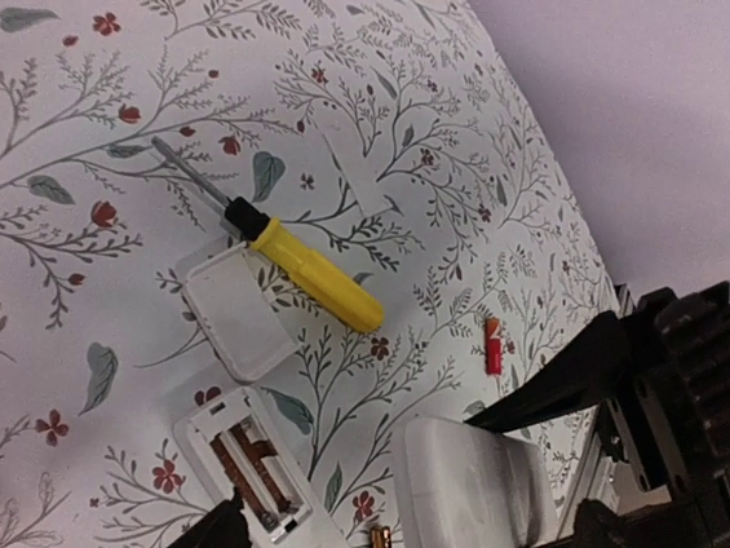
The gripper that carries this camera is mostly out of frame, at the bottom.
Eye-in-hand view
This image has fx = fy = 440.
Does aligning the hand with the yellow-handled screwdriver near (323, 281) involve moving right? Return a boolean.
False

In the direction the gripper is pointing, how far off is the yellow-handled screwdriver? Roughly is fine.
About 13 centimeters

